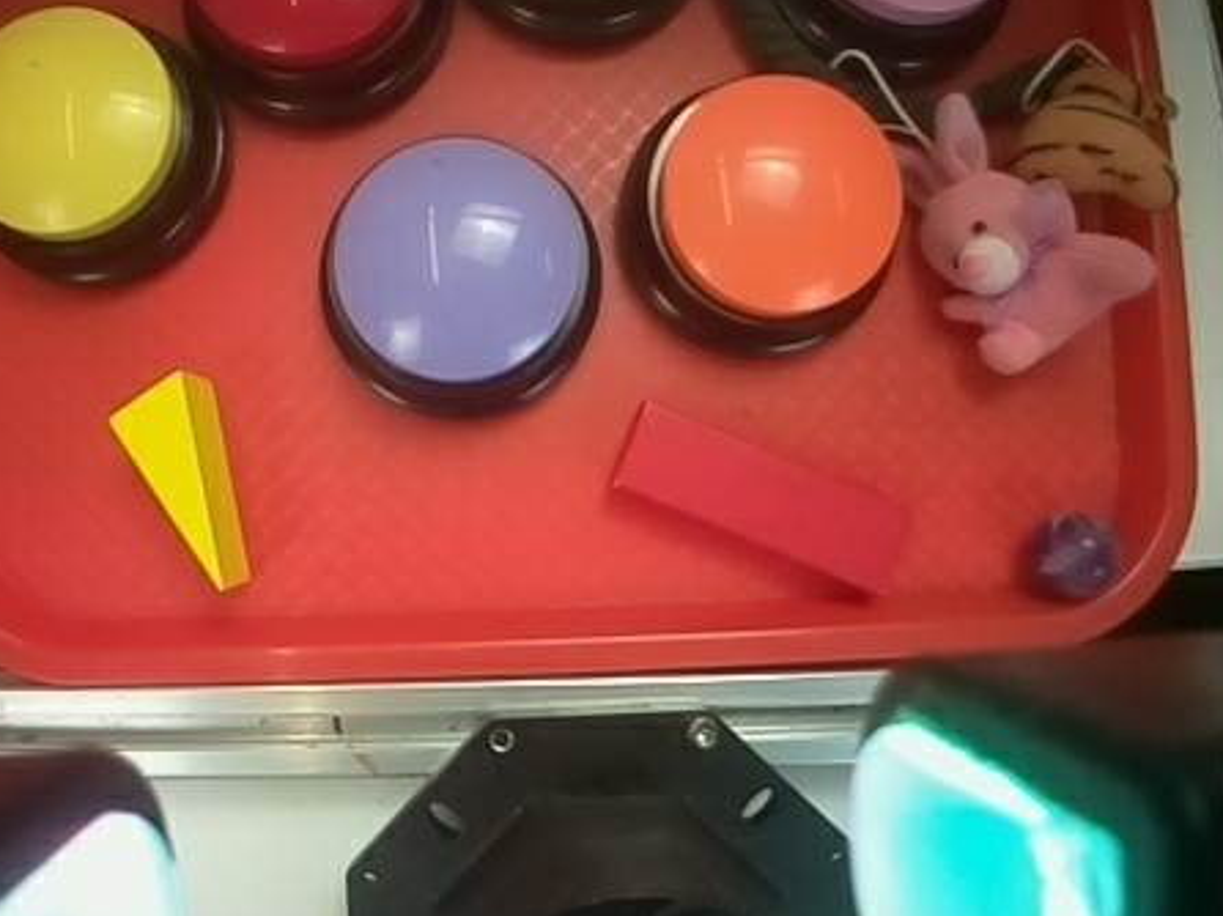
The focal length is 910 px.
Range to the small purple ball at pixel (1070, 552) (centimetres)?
25.9
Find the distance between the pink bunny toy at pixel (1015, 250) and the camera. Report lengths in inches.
9.9
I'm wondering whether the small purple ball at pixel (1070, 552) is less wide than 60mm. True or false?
true
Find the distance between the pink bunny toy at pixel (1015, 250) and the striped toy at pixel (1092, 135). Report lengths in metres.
0.045
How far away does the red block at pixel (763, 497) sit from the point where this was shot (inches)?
10.3
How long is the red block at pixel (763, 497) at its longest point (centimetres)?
8.6
